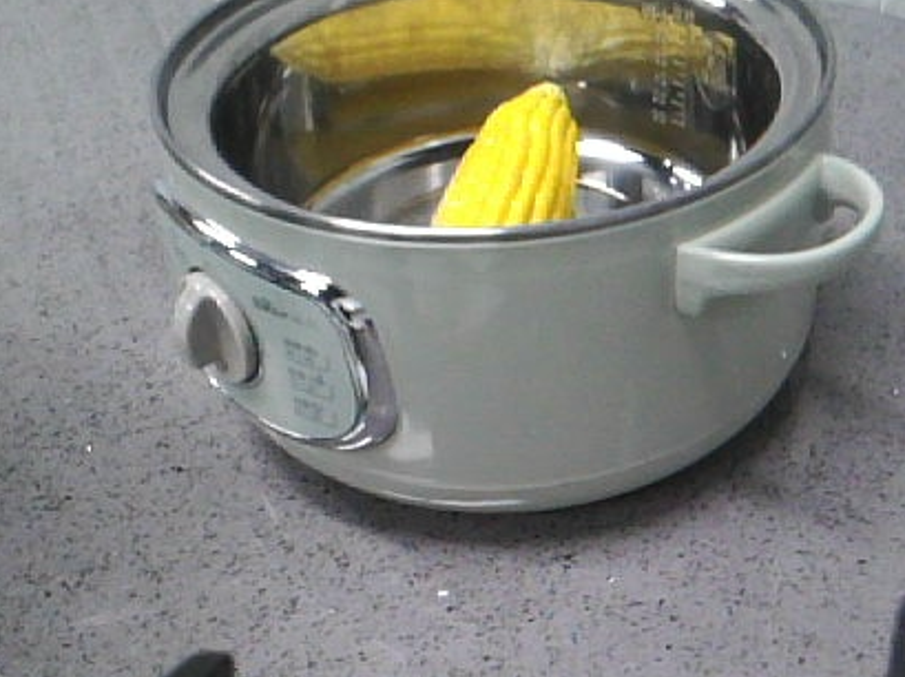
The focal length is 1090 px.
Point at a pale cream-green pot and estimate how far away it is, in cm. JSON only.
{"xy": [510, 359], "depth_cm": 33.2}
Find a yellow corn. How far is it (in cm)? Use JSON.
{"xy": [510, 155], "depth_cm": 42.1}
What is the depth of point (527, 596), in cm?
38.1
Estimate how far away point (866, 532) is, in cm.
39.7
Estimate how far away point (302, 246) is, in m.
0.320
